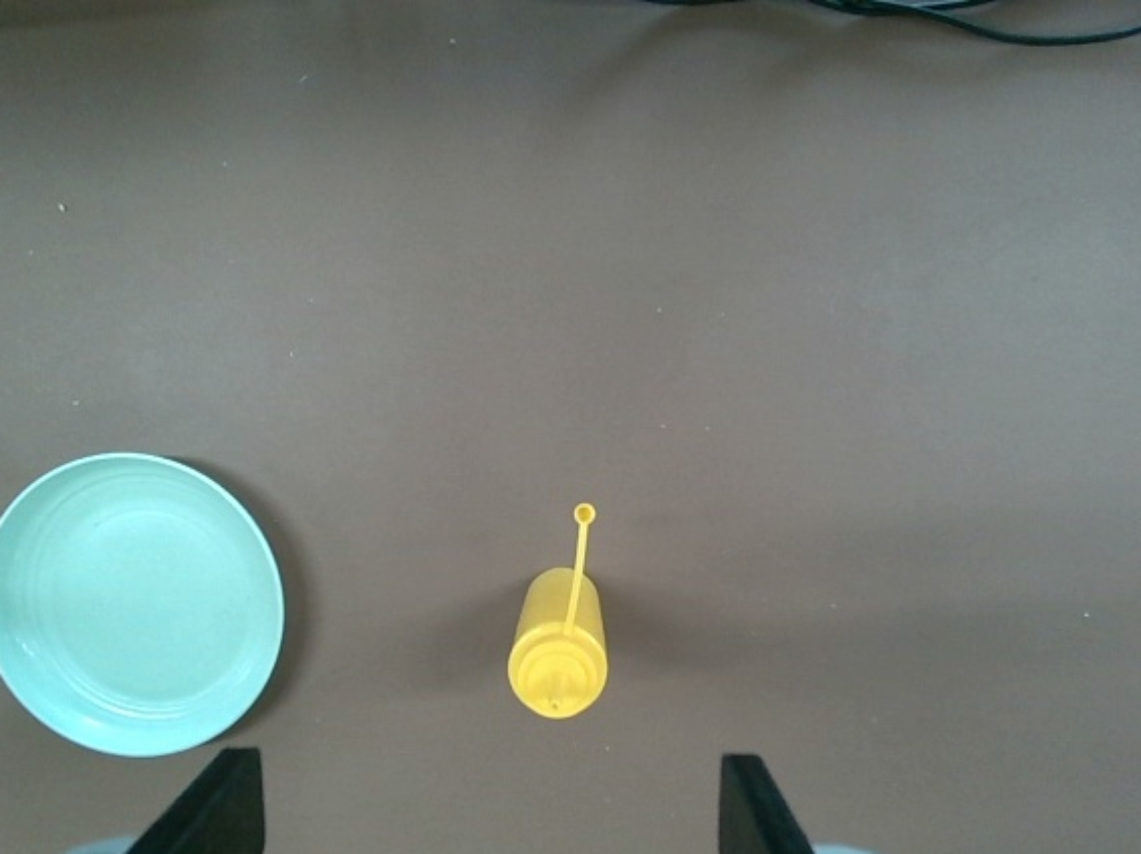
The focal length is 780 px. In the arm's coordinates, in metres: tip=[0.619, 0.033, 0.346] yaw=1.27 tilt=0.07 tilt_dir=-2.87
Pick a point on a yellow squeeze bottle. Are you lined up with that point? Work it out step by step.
Yellow squeeze bottle: at (559, 645)
Spot straight below the gripper: (548, 547)
Offset right in the image ≈ 0.009 m
Offset up in the image ≈ -0.025 m
Image right, in the arm's axes = (cos(yaw), sin(yaw)) = (cos(1.27), sin(1.27)) = (0.296, 0.955)
Image up, in the arm's axes = (-sin(yaw), cos(yaw)) = (-0.955, 0.296)
Move = offset right × image right + offset up × image up = 0.009 × (0.296, 0.955) + (-0.025) × (-0.955, 0.296) = (0.027, 0.001) m
New position = tip + move = (0.619, 0.033) + (0.027, 0.001) = (0.646, 0.034) m
Length of the move = √(0.027² + 0.001²) = 0.027 m
Lined up (within 0.02 m)? 0.027 ≥ 0.02, so no
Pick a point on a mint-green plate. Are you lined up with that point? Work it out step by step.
Mint-green plate: at (130, 583)
Spot straight below the gripper: (548, 547)
Offset right in the image ≈ -0.279 m
Offset up in the image ≈ -0.019 m
Image right, in the arm's axes = (cos(yaw), sin(yaw)) = (cos(1.27), sin(1.27)) = (0.296, 0.955)
Image up, in the arm's axes = (-sin(yaw), cos(yaw)) = (-0.955, 0.296)
Move = offset right × image right + offset up × image up = -0.279 × (0.296, 0.955) + (-0.019) × (-0.955, 0.296) = (-0.064, -0.272) m
New position = tip + move = (0.619, 0.033) + (-0.064, -0.272) = (0.555, -0.239) m
Length of the move = √((-0.064)² + (-0.272)²) = 0.279 m
Lined up (within 0.02 m)? 0.279 ≥ 0.02, so no
